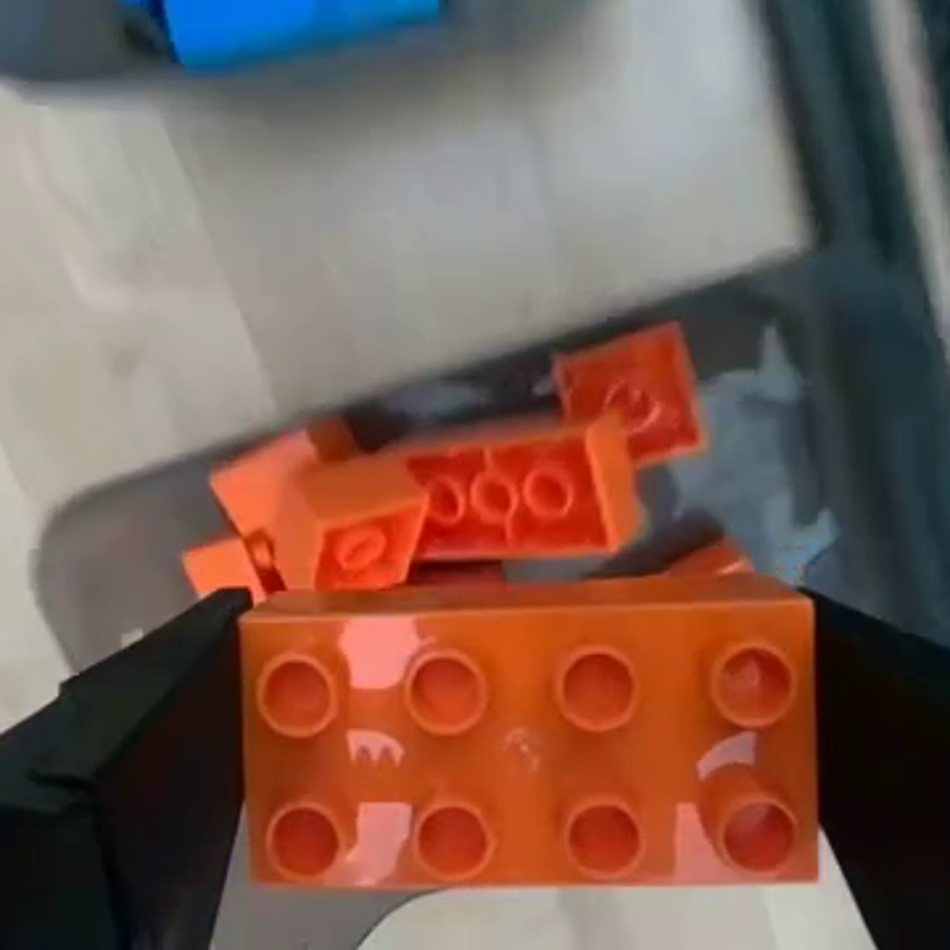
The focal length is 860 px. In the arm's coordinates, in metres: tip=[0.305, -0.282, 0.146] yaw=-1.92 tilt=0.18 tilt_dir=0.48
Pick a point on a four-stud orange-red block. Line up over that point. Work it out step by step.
Four-stud orange-red block: at (547, 734)
Where the gripper would land: (530, 623)
Error right in the picture ~ 0.003 m
Error up in the picture ~ -0.004 m
Picture right, in the arm's axes = (cos(yaw), sin(yaw)) = (cos(-1.92), sin(-1.92)) = (-0.342, -0.940)
Picture up, in the arm's axes = (-sin(yaw), cos(yaw)) = (0.940, -0.342)
Move = error right * picture right + error up * picture up = 0.003 * (-0.342, -0.940) + (-0.004) * (0.940, -0.342) = (-0.005, -0.001) m
Goal = tip + move = (0.305, -0.282) + (-0.005, -0.001) = (0.300, -0.283) m
Distance to move = sqrt((-0.005)**2 + (-0.001)**2) = 0.005 m
Lined up before moving (within 0.02 m)? 0.005 < 0.02, so yes
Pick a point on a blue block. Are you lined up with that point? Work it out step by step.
Blue block: at (217, 43)
Where the gripper would land: (530, 623)
Error right in the picture ~ -0.080 m
Error up in the picture ~ 0.095 m
Picture right, in the arm's axes = (cos(yaw), sin(yaw)) = (cos(-1.92), sin(-1.92)) = (-0.342, -0.940)
Picture up, in the arm's axes = (-sin(yaw), cos(yaw)) = (0.940, -0.342)
Move = error right * picture right + error up * picture up = -0.080 * (-0.342, -0.940) + 0.095 * (0.940, -0.342) = (0.117, 0.043) m
Goal = tip + move = (0.305, -0.282) + (0.117, 0.043) = (0.422, -0.239) m
Distance to move = sqrt(0.117**2 + 0.043**2) = 0.125 m
Lined up (within 0.02 m)? 0.125 >= 0.02, so no
